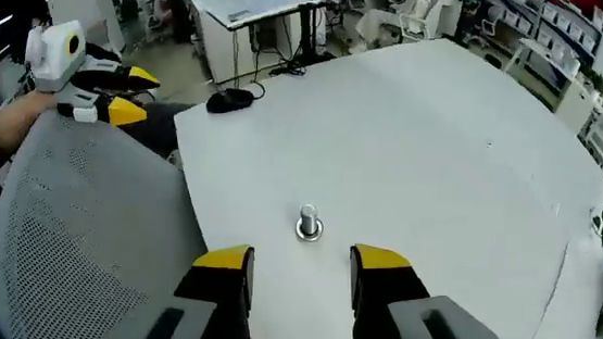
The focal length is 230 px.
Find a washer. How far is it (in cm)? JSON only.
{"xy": [308, 234], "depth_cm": 29.4}
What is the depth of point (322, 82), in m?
0.563
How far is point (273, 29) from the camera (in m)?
2.207
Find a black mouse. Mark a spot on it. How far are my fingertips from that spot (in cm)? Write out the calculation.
Where the fingertips would meet: pixel (310, 240), depth ≈ 12.8 cm
Black mouse: pixel (226, 100), depth ≈ 48.8 cm
Ahead = object depth − fingertip depth = 48.8 − 12.8 = 36.0 cm
Right of the fingertips ≈ -15.5 cm
Down from the fingertips ≈ -15.8 cm
Straight-line distance = √(ahead² + right² + down²) = √(36.0² + (-15.5)² + (-15.8)²) = 42.3 cm
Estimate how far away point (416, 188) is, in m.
0.332
